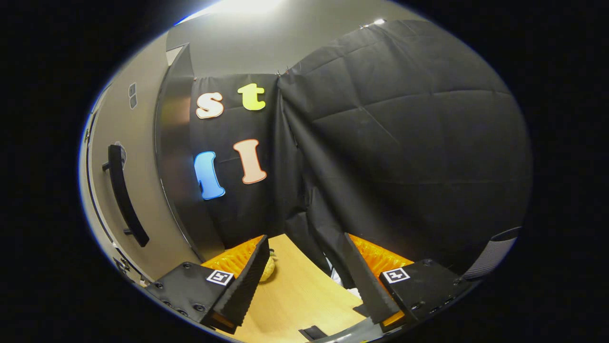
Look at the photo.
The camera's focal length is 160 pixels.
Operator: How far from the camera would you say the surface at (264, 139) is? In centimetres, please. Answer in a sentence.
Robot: By my estimate, the surface at (264, 139) is 100.5 cm from the camera.
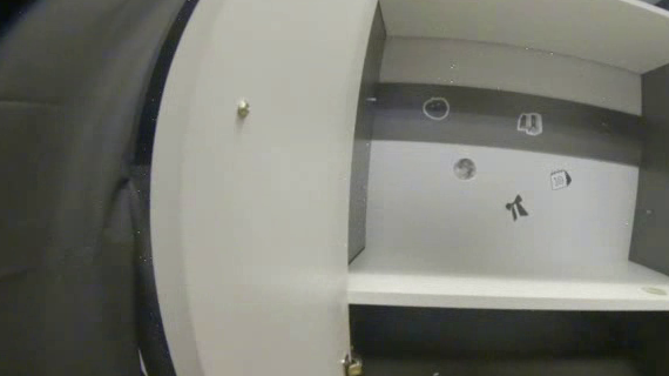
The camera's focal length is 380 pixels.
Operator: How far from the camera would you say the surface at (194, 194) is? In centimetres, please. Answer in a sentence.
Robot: By my estimate, the surface at (194, 194) is 12.7 cm from the camera.
